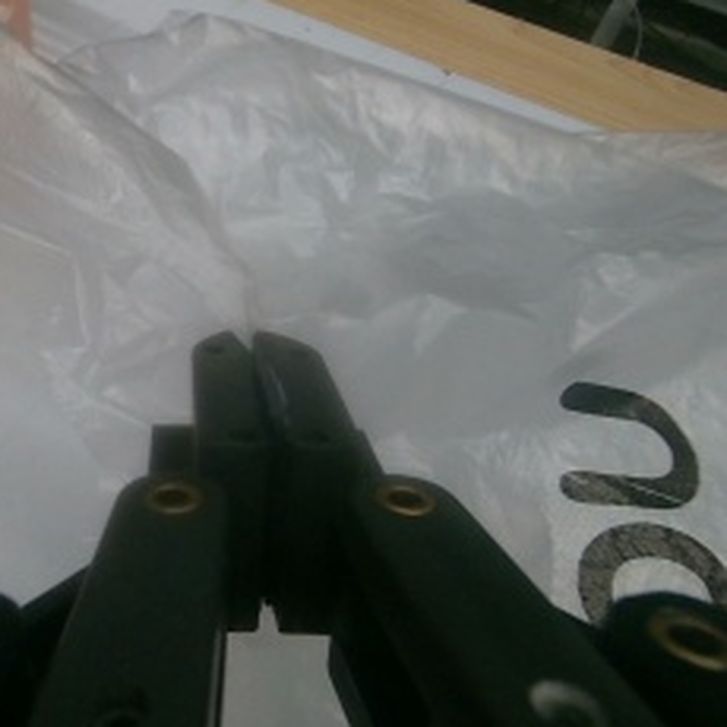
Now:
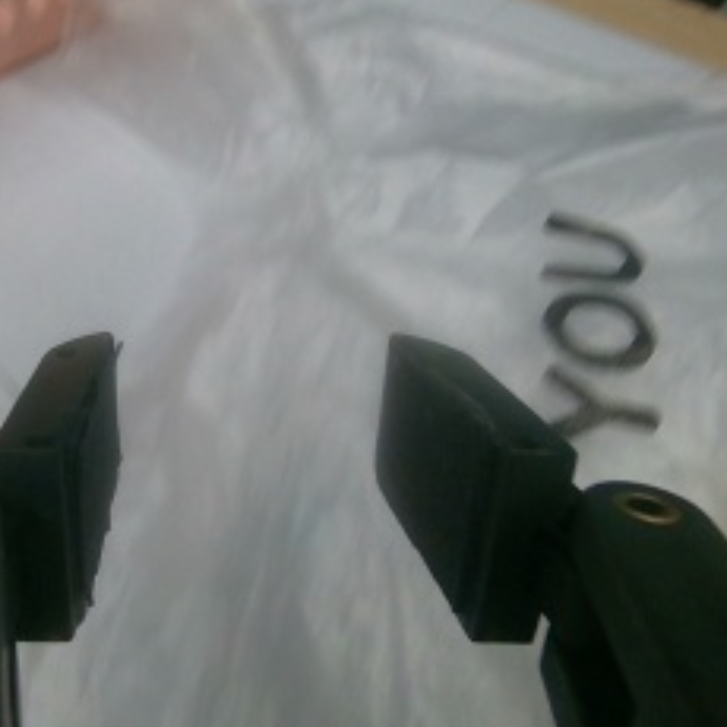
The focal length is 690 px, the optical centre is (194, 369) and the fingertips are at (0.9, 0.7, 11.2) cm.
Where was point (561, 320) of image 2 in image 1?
[609, 579]
